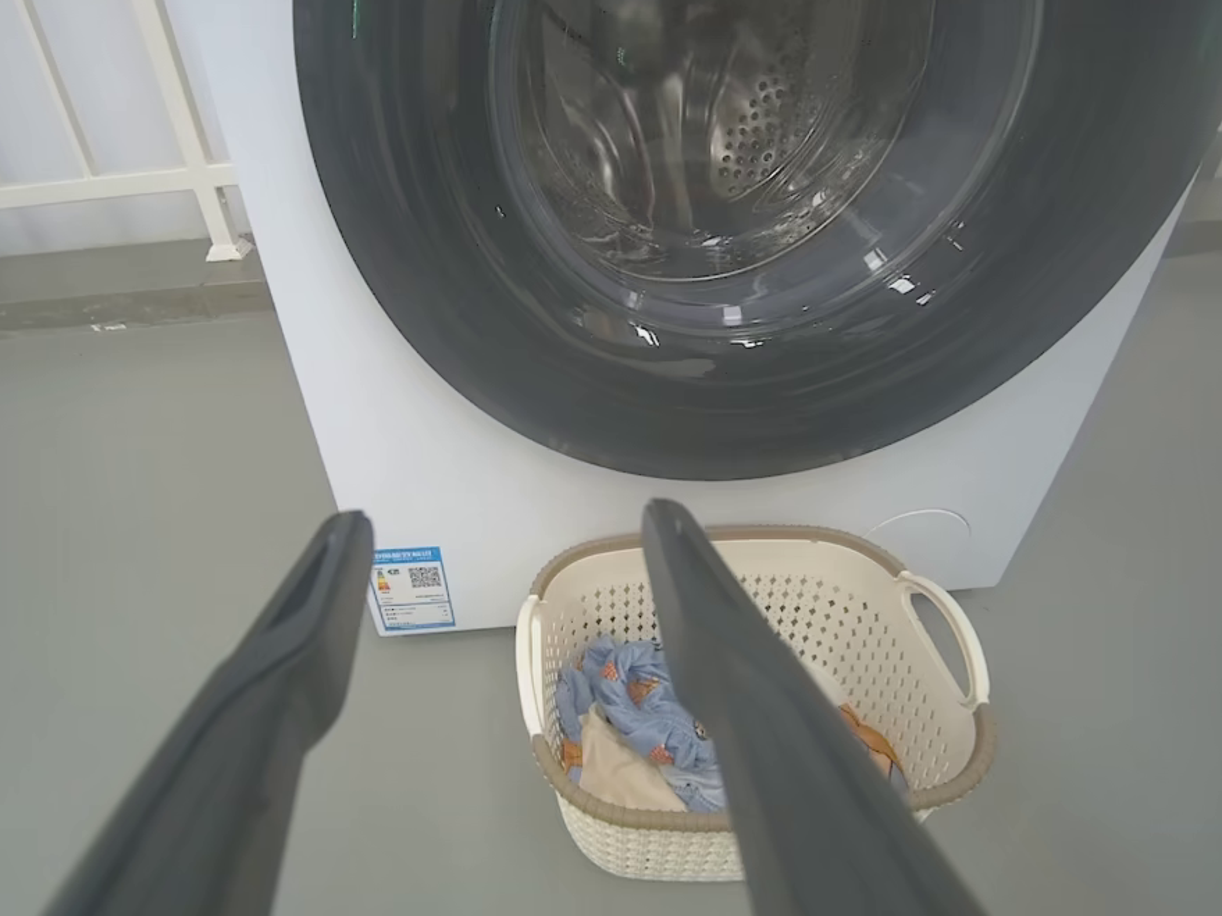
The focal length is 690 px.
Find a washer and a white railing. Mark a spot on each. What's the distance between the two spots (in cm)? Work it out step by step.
Washer: at (715, 181), depth ≈ 44.5 cm
White railing: at (196, 177), depth ≈ 114.6 cm
Difference across the image ≈ 71.3 cm
Depth difference = 114.6 − 44.5 = 70.1 cm
Total distance = √(difference across the image² + depth difference²) = √(71.3² + 70.1²) = 100.0 cm
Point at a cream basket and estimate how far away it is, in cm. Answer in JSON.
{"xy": [833, 587], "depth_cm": 54.3}
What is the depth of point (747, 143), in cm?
43.4
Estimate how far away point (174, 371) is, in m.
1.086
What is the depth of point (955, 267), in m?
0.405
